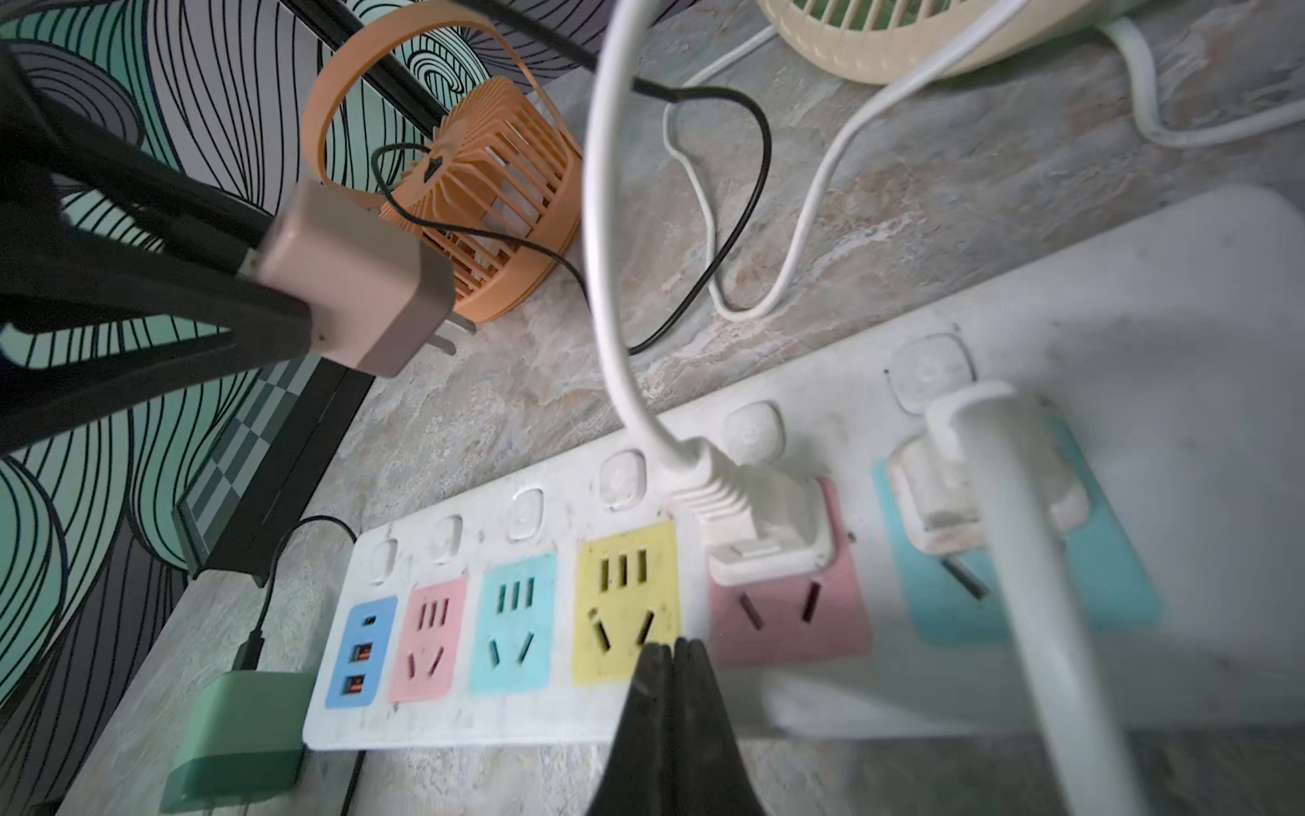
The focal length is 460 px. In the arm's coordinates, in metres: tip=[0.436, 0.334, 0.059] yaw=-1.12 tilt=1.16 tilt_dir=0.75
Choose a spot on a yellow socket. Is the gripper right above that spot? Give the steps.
Yellow socket: at (624, 600)
Spot straight below the gripper: (703, 672)
Gap right in the picture ~ -0.022 m
Gap up in the picture ~ 0.016 m
Picture right, in the arm's axes = (cos(yaw), sin(yaw)) = (cos(-1.12), sin(-1.12)) = (0.436, -0.900)
Picture up, in the arm's axes = (-sin(yaw), cos(yaw)) = (0.900, 0.436)
Move = gap right * picture right + gap up * picture up = -0.022 * (0.436, -0.900) + 0.016 * (0.900, 0.436) = (0.005, 0.027) m
Target = tip + move = (0.436, 0.334) + (0.005, 0.027) = (0.441, 0.361) m
Length of the move = sqrt(0.005**2 + 0.027**2) = 0.027 m
Lined up (within 0.02 m)? 0.027 >= 0.02, so no
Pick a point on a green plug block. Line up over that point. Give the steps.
Green plug block: at (232, 734)
Spot straight below the gripper: (703, 672)
Gap right in the picture ~ -0.242 m
Gap up in the picture ~ -0.013 m
Picture right, in the arm's axes = (cos(yaw), sin(yaw)) = (cos(-1.12), sin(-1.12)) = (0.436, -0.900)
Picture up, in the arm's axes = (-sin(yaw), cos(yaw)) = (0.900, 0.436)
Move = gap right * picture right + gap up * picture up = -0.242 * (0.436, -0.900) + (-0.013) * (0.900, 0.436) = (-0.117, 0.212) m
Target = tip + move = (0.436, 0.334) + (-0.117, 0.212) = (0.319, 0.546) m
Length of the move = sqrt((-0.117)**2 + 0.212**2) = 0.242 m
Already lined up (within 0.02 m)? 0.242 >= 0.02, so no
